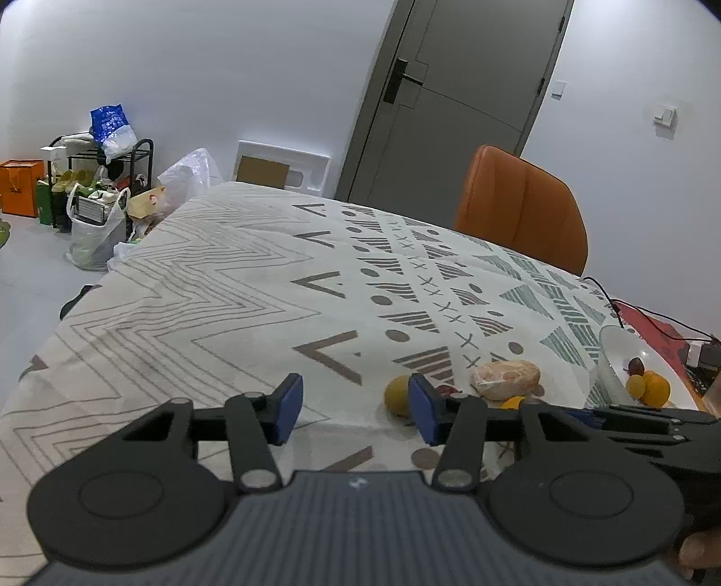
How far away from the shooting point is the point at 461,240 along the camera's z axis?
0.47 meters

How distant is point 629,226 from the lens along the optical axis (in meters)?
0.88

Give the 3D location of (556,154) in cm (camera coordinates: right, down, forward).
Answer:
(93.8, -69.2, 127.0)

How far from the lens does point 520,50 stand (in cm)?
119.9

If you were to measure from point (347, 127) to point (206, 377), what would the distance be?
152.5 cm

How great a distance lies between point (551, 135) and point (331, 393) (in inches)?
67.19

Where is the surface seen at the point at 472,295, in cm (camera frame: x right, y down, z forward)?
(11.9, -0.6, 33.4)

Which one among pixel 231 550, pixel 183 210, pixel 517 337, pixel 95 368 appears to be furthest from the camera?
pixel 183 210

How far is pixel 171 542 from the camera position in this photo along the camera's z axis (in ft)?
0.12

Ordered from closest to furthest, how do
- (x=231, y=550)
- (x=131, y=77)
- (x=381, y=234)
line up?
(x=231, y=550) < (x=381, y=234) < (x=131, y=77)

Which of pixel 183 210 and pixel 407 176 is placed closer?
pixel 183 210

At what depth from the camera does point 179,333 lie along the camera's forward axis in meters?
0.18

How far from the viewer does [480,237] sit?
68.2 centimetres

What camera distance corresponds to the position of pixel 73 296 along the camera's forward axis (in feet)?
3.31

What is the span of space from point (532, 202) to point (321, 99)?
107.8cm

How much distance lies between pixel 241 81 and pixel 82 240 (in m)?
1.02

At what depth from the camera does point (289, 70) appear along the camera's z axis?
1.24 meters

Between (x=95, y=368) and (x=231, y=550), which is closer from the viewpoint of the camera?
(x=231, y=550)

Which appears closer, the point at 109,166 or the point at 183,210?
the point at 183,210

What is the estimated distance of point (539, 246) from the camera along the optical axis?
80.0 centimetres

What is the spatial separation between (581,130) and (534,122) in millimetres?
382

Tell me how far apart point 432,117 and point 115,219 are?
4.994ft

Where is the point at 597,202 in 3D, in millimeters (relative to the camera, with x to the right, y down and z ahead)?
(944, -388, 1032)
